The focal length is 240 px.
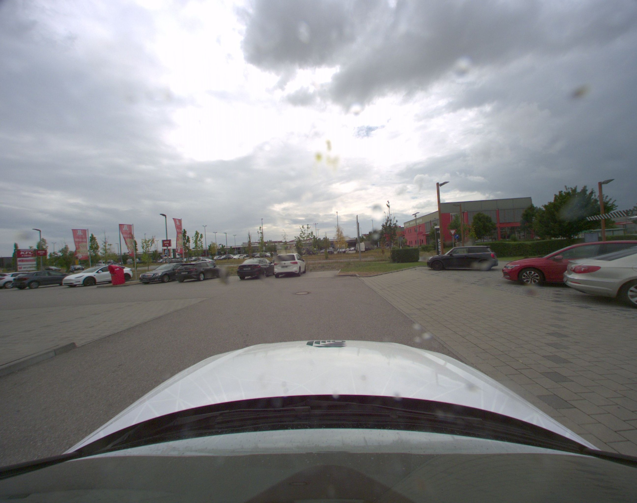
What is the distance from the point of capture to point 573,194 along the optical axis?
23.7 meters

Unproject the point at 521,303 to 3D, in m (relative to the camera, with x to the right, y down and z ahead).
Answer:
(5.00, 1.33, 6.01)

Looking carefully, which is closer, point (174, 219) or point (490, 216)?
point (174, 219)

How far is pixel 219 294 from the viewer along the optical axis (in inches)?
382

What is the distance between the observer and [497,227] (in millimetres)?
51890

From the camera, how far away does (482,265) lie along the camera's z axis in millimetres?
13445

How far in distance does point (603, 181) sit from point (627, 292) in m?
21.2

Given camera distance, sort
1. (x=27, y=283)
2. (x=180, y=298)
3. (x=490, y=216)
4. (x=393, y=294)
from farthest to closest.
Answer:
1. (x=490, y=216)
2. (x=27, y=283)
3. (x=180, y=298)
4. (x=393, y=294)

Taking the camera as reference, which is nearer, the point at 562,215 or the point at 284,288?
the point at 284,288

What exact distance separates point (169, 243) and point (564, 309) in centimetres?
2597

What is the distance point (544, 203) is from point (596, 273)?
2698 centimetres

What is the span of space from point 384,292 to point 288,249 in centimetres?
5679

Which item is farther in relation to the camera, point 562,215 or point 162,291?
point 562,215

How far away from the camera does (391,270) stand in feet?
50.9

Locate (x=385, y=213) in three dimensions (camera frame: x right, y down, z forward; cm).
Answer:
(611, -359, 2340)

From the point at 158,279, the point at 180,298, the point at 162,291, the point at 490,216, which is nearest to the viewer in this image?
the point at 180,298

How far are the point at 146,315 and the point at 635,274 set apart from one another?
11.5 m

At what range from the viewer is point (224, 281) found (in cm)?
1592

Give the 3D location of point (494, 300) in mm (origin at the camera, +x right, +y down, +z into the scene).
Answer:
(4633, 1345, 6429)

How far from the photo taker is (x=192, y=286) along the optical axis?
46.7 feet

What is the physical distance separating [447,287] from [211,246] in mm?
60757

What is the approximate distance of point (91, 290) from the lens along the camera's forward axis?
1551cm

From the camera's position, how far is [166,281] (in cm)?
1811
